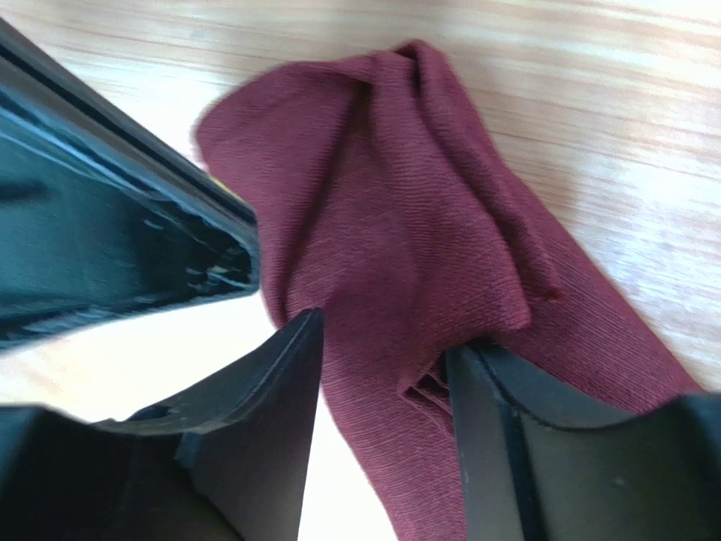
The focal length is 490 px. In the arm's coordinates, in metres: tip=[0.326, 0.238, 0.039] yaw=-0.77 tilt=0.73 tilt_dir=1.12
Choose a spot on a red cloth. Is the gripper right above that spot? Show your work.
Red cloth: at (414, 243)
Spot straight below the gripper: (392, 313)
Gap right in the image: about 0.009 m
Gap up in the image: about 0.025 m
Image right, in the arm's axes = (cos(yaw), sin(yaw)) = (cos(-0.77), sin(-0.77)) = (0.718, -0.696)
Image up, in the arm's axes = (-sin(yaw), cos(yaw)) = (0.696, 0.718)
Move = gap right * image right + gap up * image up = 0.009 * (0.718, -0.696) + 0.025 * (0.696, 0.718) = (0.024, 0.012) m
Goal = tip + move = (0.326, 0.238) + (0.024, 0.012) = (0.350, 0.250) m
Distance to move = sqrt(0.024^2 + 0.012^2) = 0.027 m
Lined up (within 0.02 m)? 0.027 >= 0.02, so no
